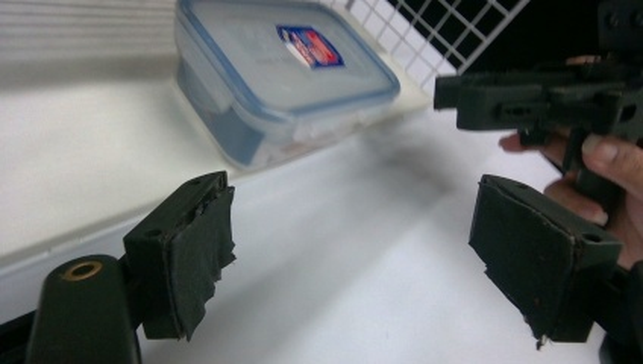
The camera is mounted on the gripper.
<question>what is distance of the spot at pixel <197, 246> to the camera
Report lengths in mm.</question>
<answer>About 77 mm.</answer>
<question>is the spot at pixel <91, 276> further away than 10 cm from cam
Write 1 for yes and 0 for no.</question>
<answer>0</answer>
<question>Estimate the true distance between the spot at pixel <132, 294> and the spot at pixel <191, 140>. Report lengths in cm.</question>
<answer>About 12.9 cm, straight-line.</answer>
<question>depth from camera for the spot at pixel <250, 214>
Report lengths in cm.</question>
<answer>18.7 cm from the camera.</answer>
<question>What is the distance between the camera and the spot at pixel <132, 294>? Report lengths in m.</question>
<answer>Close to 0.065 m.</answer>
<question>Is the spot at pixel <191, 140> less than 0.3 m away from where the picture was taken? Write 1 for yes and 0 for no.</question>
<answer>1</answer>
